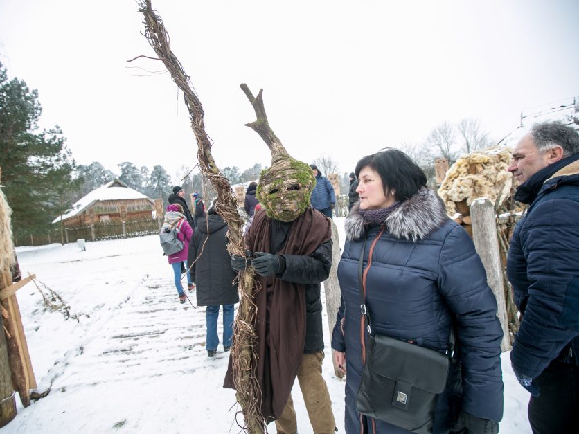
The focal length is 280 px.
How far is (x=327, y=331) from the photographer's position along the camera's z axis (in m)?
3.94

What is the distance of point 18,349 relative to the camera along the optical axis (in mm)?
2833

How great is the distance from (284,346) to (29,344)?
486cm

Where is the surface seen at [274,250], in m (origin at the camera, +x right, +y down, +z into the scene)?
(-0.12, 0.26, 2.19)

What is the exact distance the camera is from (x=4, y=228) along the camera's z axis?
2812mm

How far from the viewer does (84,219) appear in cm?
2737

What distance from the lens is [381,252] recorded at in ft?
5.00

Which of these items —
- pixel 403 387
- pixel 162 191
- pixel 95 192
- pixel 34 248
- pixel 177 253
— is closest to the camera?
pixel 403 387

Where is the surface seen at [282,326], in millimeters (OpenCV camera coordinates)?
(-50, 780, 1965)

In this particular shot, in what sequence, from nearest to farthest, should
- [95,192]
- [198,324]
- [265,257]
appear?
[265,257] < [198,324] < [95,192]

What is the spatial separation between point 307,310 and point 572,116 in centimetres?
832

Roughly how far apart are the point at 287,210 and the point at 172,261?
450 centimetres

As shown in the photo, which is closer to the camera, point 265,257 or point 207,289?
point 265,257

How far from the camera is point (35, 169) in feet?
44.4

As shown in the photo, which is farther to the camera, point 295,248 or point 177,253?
point 177,253

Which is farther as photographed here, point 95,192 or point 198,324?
point 95,192

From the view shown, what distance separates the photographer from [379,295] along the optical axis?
149cm

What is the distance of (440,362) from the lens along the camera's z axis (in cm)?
132

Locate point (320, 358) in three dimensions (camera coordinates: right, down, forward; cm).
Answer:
(23, 109, 214)

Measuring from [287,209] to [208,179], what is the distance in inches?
24.0

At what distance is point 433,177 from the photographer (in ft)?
114

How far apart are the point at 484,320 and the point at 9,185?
1773 cm

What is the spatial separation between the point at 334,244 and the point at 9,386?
364cm
